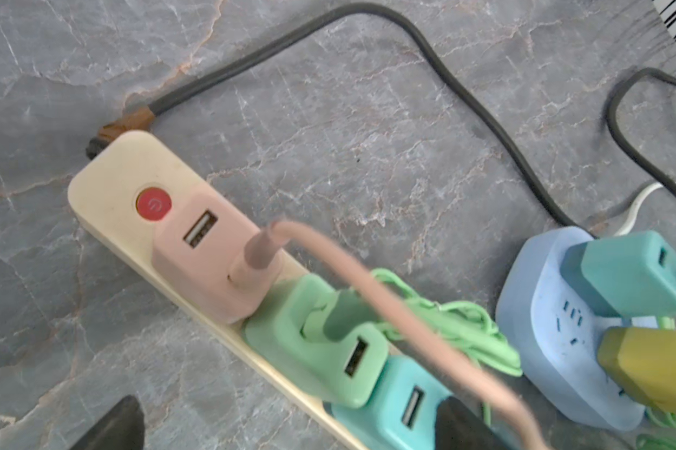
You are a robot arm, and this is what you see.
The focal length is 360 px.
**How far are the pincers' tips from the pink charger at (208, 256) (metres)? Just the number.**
0.047

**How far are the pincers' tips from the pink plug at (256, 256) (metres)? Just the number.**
0.039

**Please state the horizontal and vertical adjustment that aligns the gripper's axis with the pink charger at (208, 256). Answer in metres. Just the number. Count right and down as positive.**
[-0.026, -0.022]

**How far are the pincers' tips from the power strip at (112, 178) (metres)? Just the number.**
0.117

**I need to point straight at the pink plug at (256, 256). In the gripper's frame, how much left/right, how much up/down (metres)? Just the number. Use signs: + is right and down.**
[-0.010, -0.026]

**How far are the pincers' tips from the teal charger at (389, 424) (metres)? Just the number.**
0.041

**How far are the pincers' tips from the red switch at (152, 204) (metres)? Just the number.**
0.103

